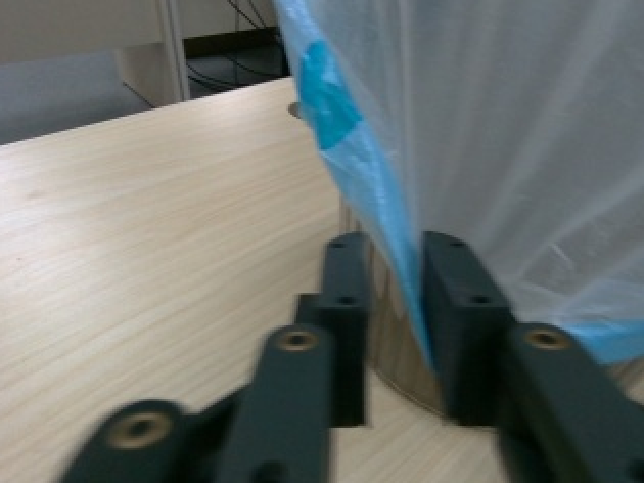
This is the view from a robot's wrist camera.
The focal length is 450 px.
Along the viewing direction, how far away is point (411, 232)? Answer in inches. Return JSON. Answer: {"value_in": 4.3}
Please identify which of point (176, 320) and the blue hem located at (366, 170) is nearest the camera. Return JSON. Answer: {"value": "blue hem located at (366, 170)"}
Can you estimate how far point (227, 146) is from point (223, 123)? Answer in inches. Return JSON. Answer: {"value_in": 1.7}
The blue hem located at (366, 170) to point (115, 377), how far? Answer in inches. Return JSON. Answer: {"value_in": 6.9}
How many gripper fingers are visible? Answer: There are two gripper fingers.
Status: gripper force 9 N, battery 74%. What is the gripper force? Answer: 9 N.
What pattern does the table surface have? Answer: Light wood grain.
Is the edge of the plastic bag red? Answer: No, it's blue.
